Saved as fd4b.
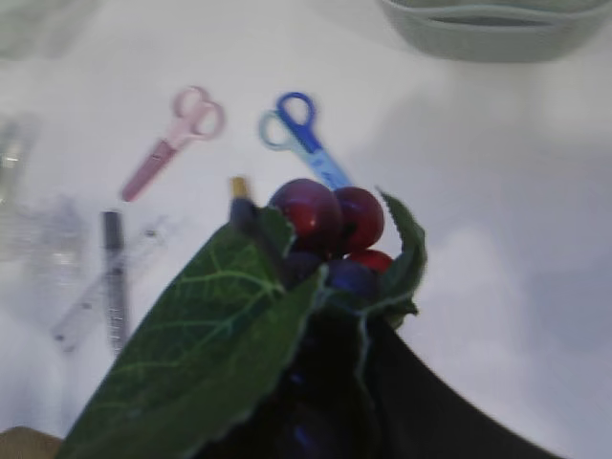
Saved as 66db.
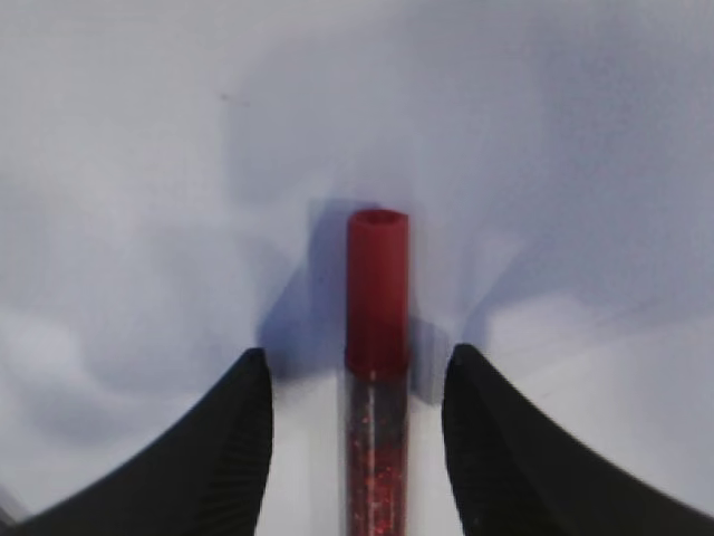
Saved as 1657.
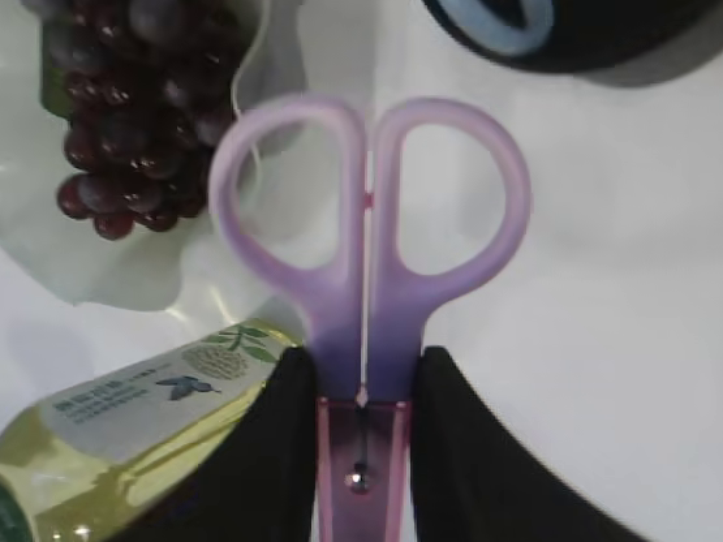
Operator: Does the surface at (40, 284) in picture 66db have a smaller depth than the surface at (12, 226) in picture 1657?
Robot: Yes.
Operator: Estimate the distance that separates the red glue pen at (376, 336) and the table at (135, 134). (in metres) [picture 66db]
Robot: 0.061 m.
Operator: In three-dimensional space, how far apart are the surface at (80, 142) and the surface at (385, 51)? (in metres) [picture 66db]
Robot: 0.061 m.
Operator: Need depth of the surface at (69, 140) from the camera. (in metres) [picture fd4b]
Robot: 0.460 m.
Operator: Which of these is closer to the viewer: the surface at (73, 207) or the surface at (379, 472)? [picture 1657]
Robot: The surface at (379, 472).
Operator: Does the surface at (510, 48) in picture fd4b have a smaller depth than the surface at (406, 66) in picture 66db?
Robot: No.
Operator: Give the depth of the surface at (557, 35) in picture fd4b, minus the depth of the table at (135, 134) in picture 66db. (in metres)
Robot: 0.164 m.
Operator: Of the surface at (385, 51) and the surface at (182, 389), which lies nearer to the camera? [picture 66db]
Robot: The surface at (385, 51).
